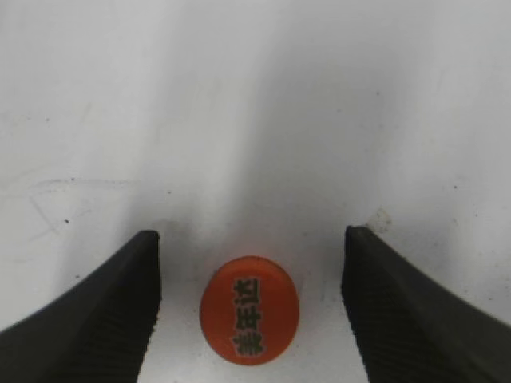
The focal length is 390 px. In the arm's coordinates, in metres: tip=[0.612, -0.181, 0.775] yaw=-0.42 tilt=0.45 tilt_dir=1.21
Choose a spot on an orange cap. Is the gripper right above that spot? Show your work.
Orange cap: pixel (249, 321)
Going straight down, the gripper lands at: (253, 259)
Offset right in the picture ≈ -0.002 m
Offset up in the picture ≈ -0.016 m
Picture right, in the arm's axes = (cos(yaw), sin(yaw)) = (cos(-0.42), sin(-0.42)) = (0.913, -0.408)
Picture up, in the arm's axes = (-sin(yaw), cos(yaw)) = (0.408, 0.913)
Move = offset right × picture right + offset up × picture up = -0.002 × (0.913, -0.408) + (-0.016) × (0.408, 0.913) = (-0.008, -0.014) m
Goal = tip + move = (0.612, -0.181) + (-0.008, -0.014) = (0.604, -0.195) m
Distance to move = √((-0.008)² + (-0.014)²) = 0.016 m
Lined up (within 0.02 m)? 0.016 < 0.02, so yes
